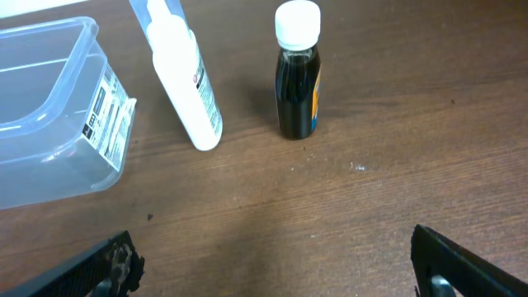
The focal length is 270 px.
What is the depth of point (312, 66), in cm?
19.5
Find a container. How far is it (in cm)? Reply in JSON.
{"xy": [67, 106], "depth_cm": 19.4}
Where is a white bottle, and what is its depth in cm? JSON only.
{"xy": [176, 58], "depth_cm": 18.3}
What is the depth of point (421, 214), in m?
0.198
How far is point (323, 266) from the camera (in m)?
0.184
